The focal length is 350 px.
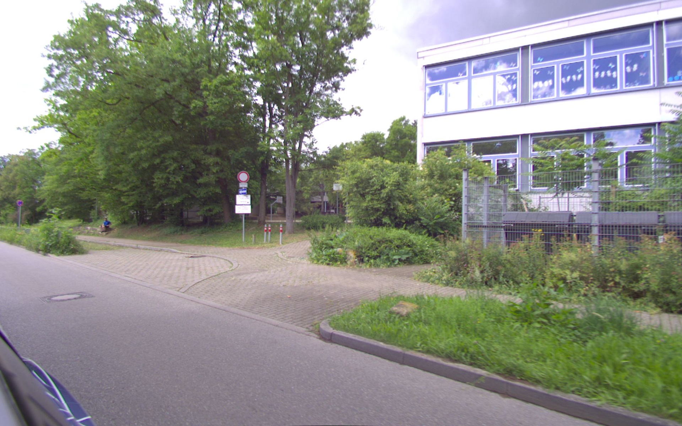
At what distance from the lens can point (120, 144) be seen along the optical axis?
958 inches

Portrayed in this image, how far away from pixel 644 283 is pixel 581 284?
835 millimetres

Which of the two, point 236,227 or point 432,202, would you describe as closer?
point 432,202

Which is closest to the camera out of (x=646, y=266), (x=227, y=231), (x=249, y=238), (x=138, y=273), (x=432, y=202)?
(x=646, y=266)

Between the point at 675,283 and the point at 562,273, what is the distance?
4.52 feet

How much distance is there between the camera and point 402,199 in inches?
468

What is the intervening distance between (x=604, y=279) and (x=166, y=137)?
22532 mm

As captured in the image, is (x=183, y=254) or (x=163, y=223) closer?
(x=183, y=254)

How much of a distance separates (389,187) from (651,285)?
22.6ft

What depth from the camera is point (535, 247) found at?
6897 millimetres

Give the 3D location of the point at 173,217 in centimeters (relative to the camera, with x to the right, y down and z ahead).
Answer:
(-1364, 44, 2977)

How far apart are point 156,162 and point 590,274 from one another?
21251mm

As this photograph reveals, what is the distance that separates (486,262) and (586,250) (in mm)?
1680

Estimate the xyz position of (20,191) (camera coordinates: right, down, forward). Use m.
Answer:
(-60.20, -3.71, 67.57)

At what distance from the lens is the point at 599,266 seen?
5825 millimetres

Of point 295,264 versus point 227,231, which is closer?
point 295,264

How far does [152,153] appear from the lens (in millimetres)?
20957

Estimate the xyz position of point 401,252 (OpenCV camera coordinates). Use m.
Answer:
(1.83, 1.12, 9.93)

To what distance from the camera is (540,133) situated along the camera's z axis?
15.4 meters

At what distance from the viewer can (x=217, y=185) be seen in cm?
2256

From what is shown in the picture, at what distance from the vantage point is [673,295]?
510 cm

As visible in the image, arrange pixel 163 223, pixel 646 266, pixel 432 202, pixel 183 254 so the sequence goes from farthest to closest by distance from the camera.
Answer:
pixel 163 223, pixel 183 254, pixel 432 202, pixel 646 266

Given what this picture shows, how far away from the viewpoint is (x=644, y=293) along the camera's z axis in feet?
18.2
